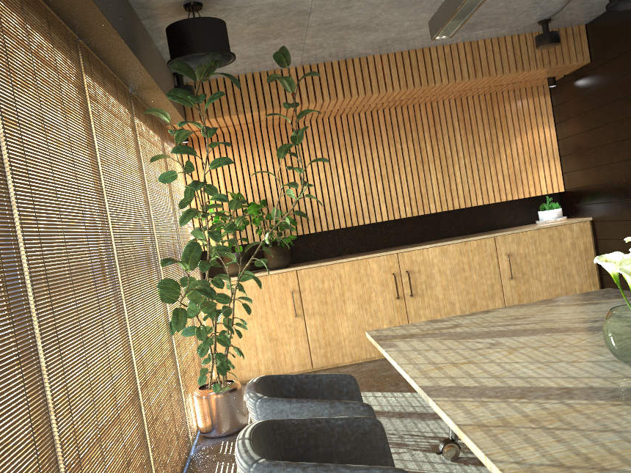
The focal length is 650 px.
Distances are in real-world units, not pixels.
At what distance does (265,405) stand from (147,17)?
10.7 feet

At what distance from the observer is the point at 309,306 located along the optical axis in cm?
777

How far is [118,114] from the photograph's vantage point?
15.8 ft

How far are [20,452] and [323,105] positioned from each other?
228 inches

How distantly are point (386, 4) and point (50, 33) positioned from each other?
3.08 meters

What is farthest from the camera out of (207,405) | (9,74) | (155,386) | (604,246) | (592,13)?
(604,246)

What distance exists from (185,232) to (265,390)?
4.19 m

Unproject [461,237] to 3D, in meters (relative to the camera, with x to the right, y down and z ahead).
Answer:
(1.89, 0.01, 8.42)

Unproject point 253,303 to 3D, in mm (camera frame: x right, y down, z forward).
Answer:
(-736, 794, 7734)

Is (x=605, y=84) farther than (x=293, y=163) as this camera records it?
No

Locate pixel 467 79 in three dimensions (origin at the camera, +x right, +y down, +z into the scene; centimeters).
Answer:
(172, -177, 735)

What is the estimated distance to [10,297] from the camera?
236 centimetres

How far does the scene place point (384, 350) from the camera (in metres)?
3.81

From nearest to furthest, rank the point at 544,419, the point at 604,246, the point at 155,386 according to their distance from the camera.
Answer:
the point at 544,419 < the point at 155,386 < the point at 604,246

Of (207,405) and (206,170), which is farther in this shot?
(206,170)

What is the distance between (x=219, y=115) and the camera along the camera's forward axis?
23.5 ft

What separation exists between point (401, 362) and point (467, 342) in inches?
18.7

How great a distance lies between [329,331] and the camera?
25.6 ft

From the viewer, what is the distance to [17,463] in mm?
2175

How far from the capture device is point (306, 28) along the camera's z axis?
5.93 metres

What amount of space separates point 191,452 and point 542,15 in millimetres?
5492

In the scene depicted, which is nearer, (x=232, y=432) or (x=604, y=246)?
(x=232, y=432)

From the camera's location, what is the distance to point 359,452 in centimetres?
286
